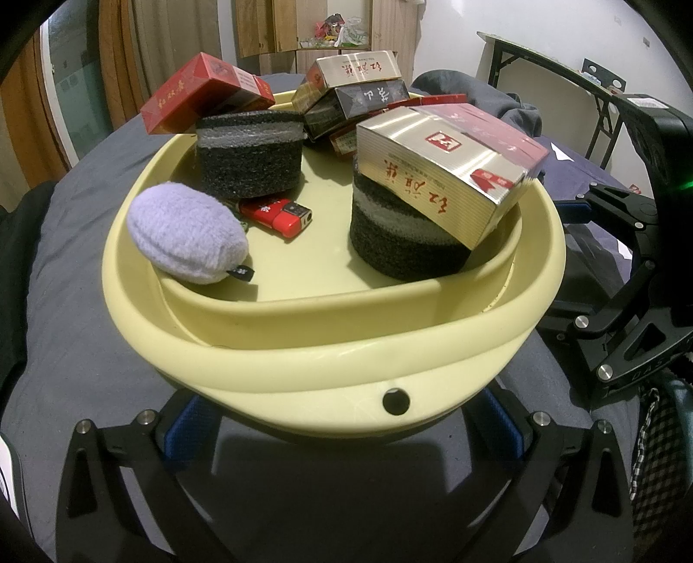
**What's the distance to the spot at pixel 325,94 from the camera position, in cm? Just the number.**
12.4

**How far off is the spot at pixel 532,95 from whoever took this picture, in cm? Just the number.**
115.5

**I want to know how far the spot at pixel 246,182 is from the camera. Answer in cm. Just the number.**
12.6

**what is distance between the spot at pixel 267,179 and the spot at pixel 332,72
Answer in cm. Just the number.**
7.3

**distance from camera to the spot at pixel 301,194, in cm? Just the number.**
16.3

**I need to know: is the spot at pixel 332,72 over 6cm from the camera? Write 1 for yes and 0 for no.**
1

